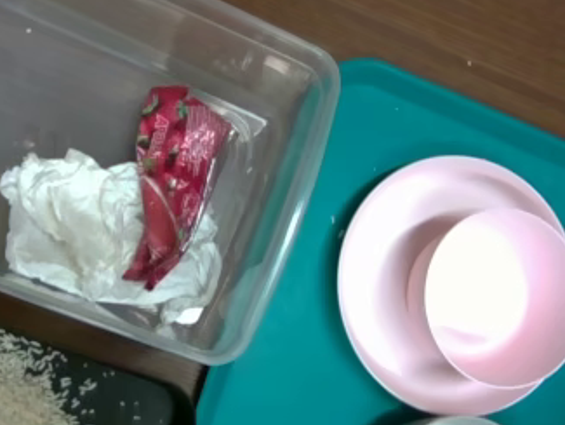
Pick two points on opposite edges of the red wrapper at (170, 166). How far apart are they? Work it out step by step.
Real size ≈ 12.2 cm
Endpoints: (132, 279), (194, 98)
Size in pixels = √((194 − 132)² + (279 − 98)²) = 191 px
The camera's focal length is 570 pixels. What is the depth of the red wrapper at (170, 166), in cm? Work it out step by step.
Distance from the camera = focal length × real size / size in pixels = 570 × 12.2 / 191 = 36.4 cm
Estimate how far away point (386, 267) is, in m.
0.41
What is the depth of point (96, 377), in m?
0.38
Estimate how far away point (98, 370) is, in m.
0.38
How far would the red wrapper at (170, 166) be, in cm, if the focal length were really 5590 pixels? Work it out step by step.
Distance from the camera = focal length × real size / size in pixels = 5590 × 12.2 / 191 = 357.1 cm
